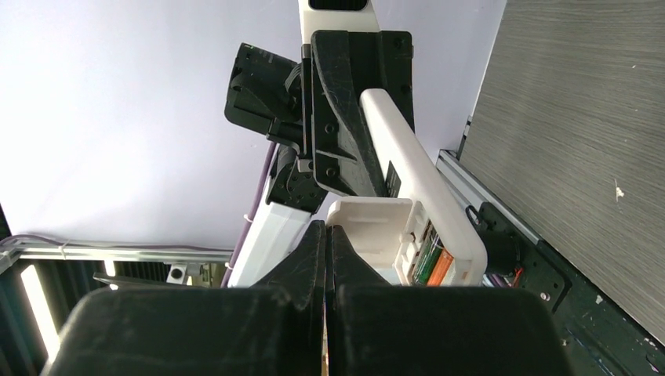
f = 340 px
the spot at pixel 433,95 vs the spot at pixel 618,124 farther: The spot at pixel 433,95.
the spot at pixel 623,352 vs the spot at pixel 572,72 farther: The spot at pixel 572,72.
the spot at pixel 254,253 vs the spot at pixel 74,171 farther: The spot at pixel 74,171.
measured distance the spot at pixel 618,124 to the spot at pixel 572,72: 9.7 centimeters.
